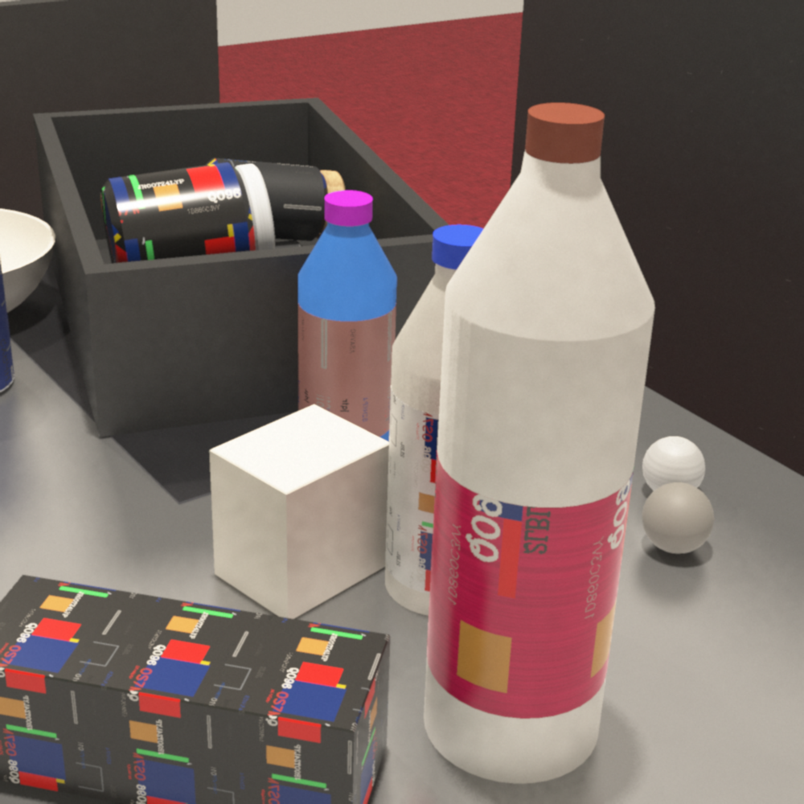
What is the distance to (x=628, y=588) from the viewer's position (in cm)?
77.1

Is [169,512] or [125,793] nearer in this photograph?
[125,793]

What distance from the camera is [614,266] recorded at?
1.733 feet

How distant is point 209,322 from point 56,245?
0.255 m

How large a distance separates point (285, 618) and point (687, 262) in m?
0.827

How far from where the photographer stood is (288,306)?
90.6cm

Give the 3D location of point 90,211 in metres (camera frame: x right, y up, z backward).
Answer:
(-0.284, 0.174, -1.207)

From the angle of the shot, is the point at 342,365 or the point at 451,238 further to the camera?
the point at 342,365

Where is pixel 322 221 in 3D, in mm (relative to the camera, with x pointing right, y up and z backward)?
(-65, 147, -1077)

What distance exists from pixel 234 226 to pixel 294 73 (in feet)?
15.399

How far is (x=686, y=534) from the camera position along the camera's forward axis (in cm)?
78.1

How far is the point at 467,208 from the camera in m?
4.078

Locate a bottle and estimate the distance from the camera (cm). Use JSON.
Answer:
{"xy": [535, 464], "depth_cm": 54.7}

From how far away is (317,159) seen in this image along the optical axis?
3.995 ft

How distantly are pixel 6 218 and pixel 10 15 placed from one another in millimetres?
331

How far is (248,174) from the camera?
0.978 metres

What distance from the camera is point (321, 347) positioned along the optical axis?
2.784ft

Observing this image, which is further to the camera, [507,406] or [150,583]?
[150,583]
